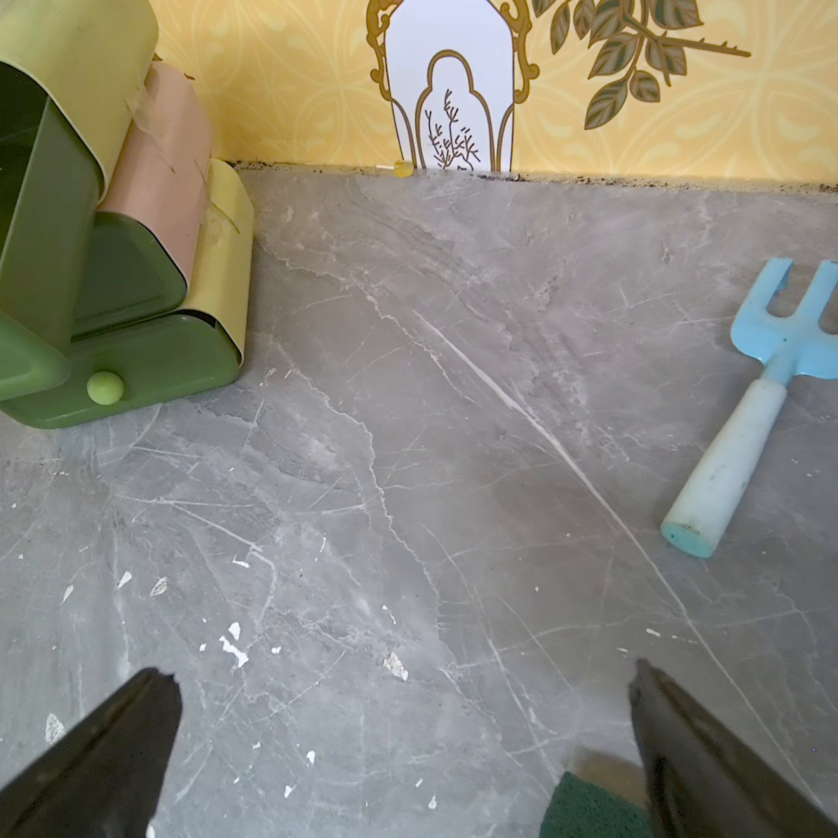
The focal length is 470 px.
approach-axis distance from the jaw tips to the round knob at (105, 387): 26.6 centimeters
the round knob at (105, 387) sideways correction: Left: 21.6 centimeters
